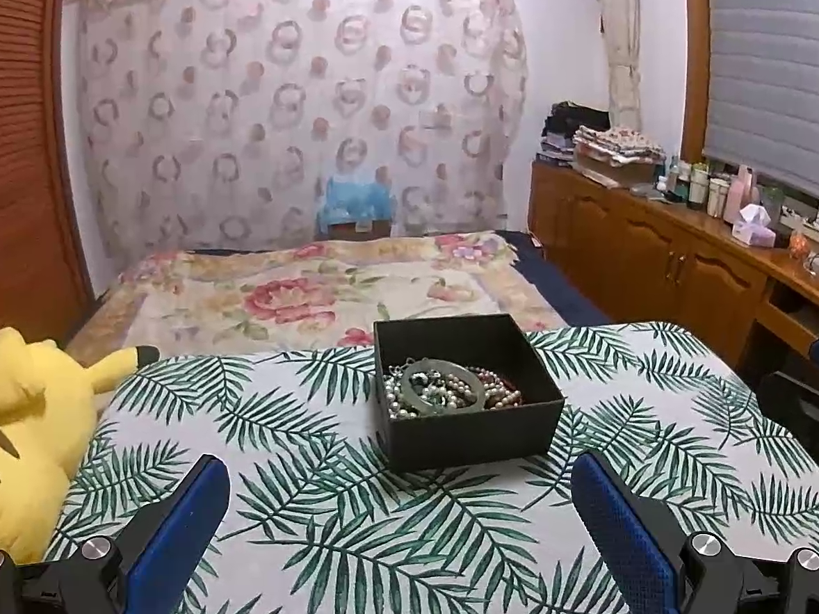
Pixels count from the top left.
**In the real world, how wide is the black box? Answer in cm.**
13.8

**Camera distance of the floral cover near (x=318, y=294)? Answer in cm.**
119.5

**The black box is how far from the camera? Answer in cm.**
40.0

